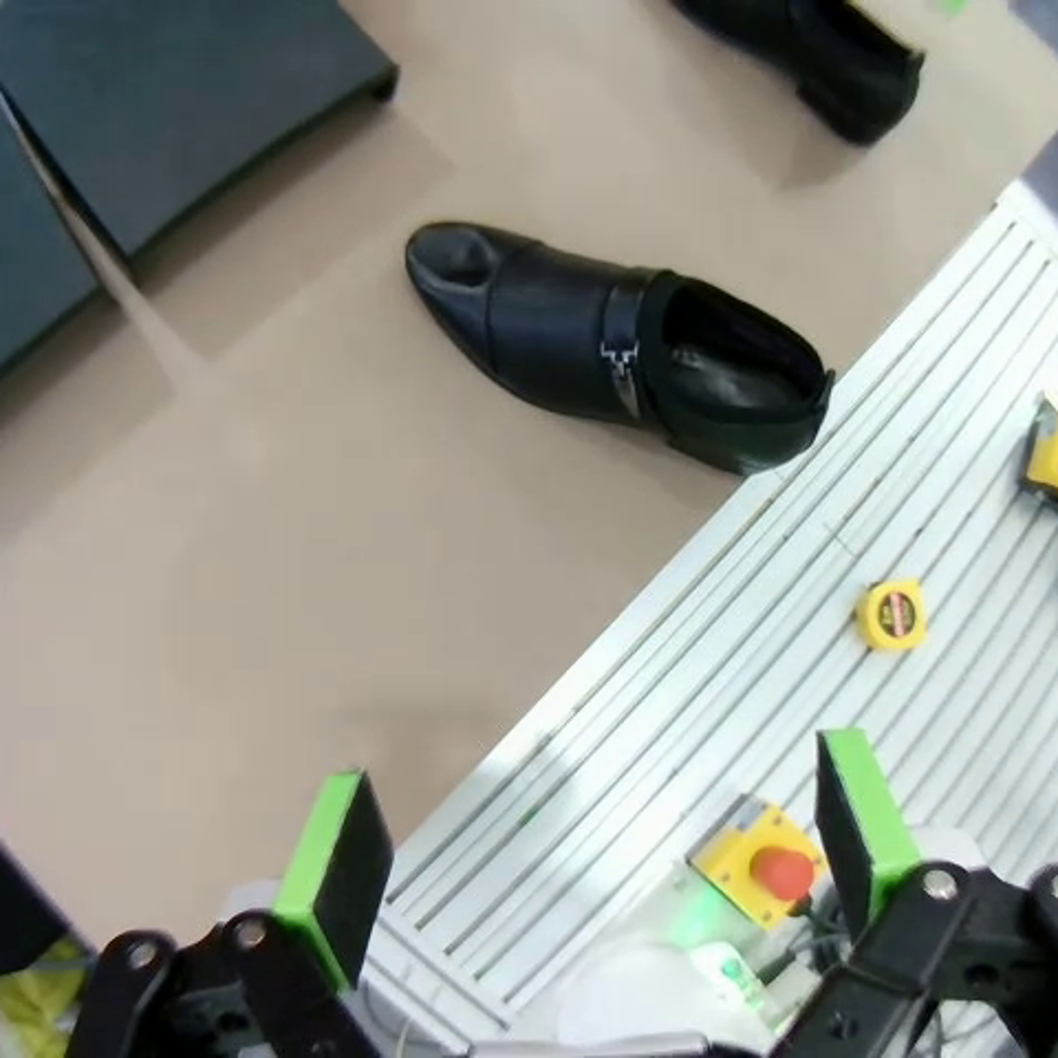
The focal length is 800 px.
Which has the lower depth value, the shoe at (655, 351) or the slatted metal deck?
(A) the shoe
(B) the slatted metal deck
A
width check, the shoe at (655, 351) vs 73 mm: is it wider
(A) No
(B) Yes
B
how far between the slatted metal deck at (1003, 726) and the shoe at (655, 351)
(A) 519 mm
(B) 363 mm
A
